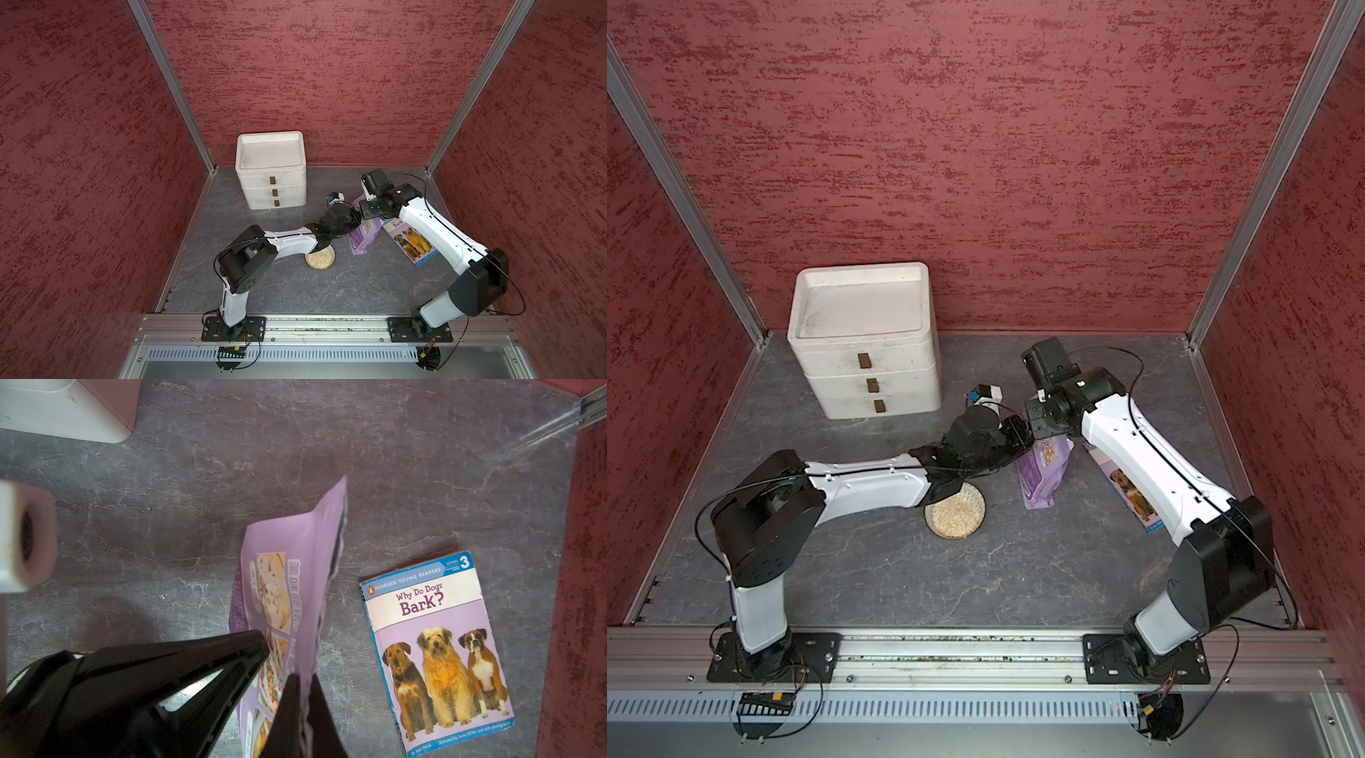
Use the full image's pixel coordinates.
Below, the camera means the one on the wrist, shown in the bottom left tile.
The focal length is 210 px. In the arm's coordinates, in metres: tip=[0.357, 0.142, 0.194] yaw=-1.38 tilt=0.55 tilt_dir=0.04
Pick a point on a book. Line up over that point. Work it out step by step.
Book: pixel (436, 648)
Going straight down, the gripper lands at: (288, 618)
Gap right in the image ≈ 0.199 m
Gap up in the image ≈ -0.036 m
Image right, in the arm's axes = (cos(yaw), sin(yaw)) = (cos(-1.38), sin(-1.38)) = (0.190, -0.982)
Image up, in the arm's axes = (-sin(yaw), cos(yaw)) = (0.982, 0.190)
Move = gap right × image right + gap up × image up = 0.199 × (0.190, -0.982) + (-0.036) × (0.982, 0.190) = (0.002, -0.202) m
New position = tip + move = (0.357, 0.142) + (0.002, -0.202) = (0.359, -0.060) m
Distance to move = √(0.002² + (-0.202)²) = 0.202 m
Lined up before moving (within 0.02 m)? 0.202 ≥ 0.02, so no
